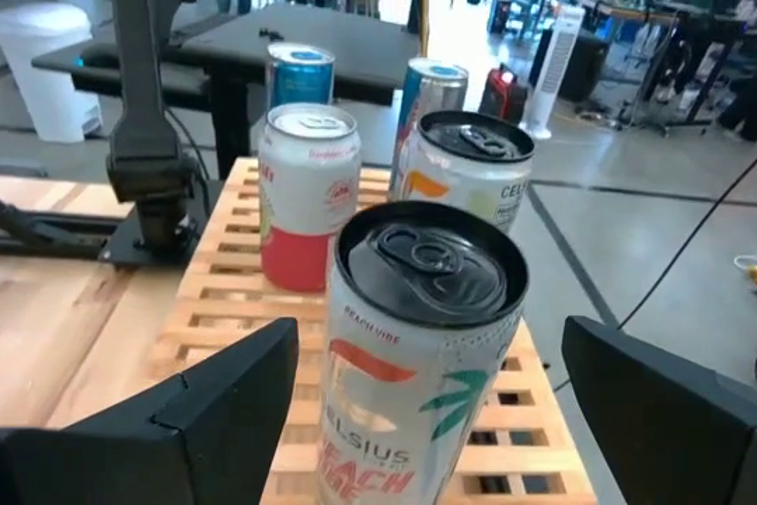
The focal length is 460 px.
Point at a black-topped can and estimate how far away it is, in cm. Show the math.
Position in the image: (470, 152)
Endpoints: (407, 149), (526, 181)
Span in the image = sqrt((526 - 407)^2 + (181 - 149)^2) = 123 px
Physical span ≈ 5.4 cm
Depth = focal length * physical span / span in the image = 460 * 5.4 / 123 = 20.2 cm
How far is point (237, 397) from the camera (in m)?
0.074
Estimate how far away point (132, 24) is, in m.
0.452
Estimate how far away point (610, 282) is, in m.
2.125
